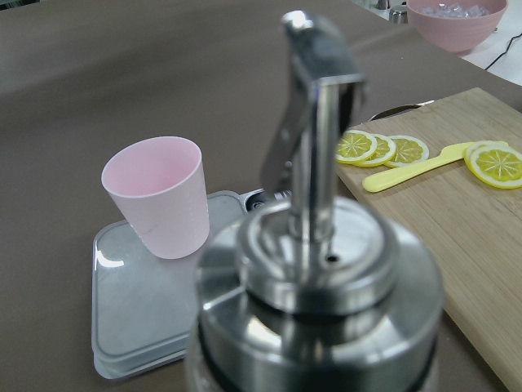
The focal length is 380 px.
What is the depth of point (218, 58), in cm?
70.9
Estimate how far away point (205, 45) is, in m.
0.76
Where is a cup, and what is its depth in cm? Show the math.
Location: (152, 179)
Opposite edges: (135, 143), (203, 242)
Size in the image = sqrt((203 - 135)^2 + (242 - 143)^2) = 120 px
Actual size: about 10.0 cm
Depth = focal length * actual size / size in the image = 380 * 10.0 / 120 = 31.7 cm
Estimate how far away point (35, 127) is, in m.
0.60
